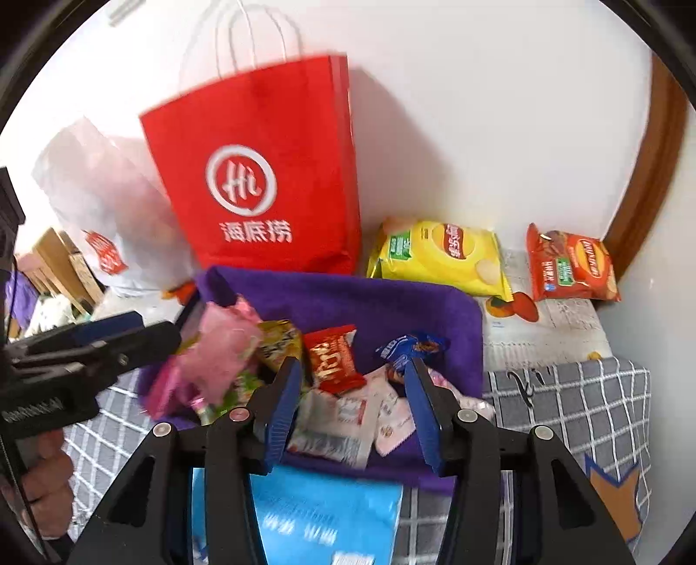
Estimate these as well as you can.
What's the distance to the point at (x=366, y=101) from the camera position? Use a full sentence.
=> From where the picture was taken, the point at (x=366, y=101) is about 26.0 centimetres away.
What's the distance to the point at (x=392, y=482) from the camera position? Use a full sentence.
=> From where the picture was taken, the point at (x=392, y=482) is about 15.4 centimetres away.
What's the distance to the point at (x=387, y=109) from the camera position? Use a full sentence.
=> From where the picture was taken, the point at (x=387, y=109) is about 26.5 centimetres away.
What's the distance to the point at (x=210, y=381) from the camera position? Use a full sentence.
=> From where the picture was taken, the point at (x=210, y=381) is about 18.6 centimetres away.
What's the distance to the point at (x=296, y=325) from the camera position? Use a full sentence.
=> From where the picture was taken, the point at (x=296, y=325) is about 30.7 centimetres away.
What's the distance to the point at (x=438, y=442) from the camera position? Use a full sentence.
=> From where the picture was taken, the point at (x=438, y=442) is about 6.8 centimetres away.
